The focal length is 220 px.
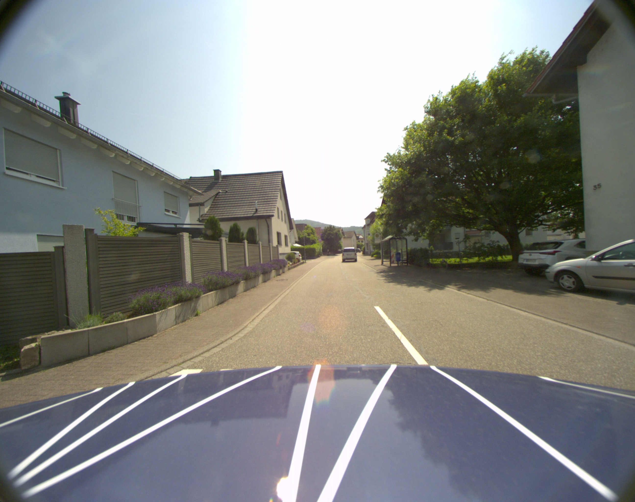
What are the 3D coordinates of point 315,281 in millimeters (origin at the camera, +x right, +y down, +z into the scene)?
(-169, 1531, 12310)

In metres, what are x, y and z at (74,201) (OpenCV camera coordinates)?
(-8.67, -1.84, 7.91)

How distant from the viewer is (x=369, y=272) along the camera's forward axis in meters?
16.3

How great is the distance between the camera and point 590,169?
23.2 ft

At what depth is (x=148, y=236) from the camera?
11.3 metres

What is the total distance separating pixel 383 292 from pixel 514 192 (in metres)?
9.39

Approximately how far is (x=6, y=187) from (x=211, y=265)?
562cm

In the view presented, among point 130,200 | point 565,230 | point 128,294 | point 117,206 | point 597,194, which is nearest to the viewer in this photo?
point 128,294

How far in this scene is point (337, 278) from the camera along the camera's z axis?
1347cm

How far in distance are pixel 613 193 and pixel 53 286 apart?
45.2 feet

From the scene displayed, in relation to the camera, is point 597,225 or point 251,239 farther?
point 251,239

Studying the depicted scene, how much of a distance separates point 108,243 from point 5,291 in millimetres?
1770

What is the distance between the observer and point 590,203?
7123 mm

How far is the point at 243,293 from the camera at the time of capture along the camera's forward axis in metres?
8.57

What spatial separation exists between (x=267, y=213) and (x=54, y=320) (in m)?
15.0

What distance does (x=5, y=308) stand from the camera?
3.67m

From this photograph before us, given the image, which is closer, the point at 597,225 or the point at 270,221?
the point at 597,225

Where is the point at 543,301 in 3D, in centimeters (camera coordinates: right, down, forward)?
(610, 130, 605)

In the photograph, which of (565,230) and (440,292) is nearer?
(440,292)

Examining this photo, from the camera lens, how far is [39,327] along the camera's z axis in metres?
3.82

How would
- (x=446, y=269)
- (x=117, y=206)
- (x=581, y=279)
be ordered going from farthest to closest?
(x=446, y=269), (x=117, y=206), (x=581, y=279)

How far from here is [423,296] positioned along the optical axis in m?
7.66

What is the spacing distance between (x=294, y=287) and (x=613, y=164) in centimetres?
1131
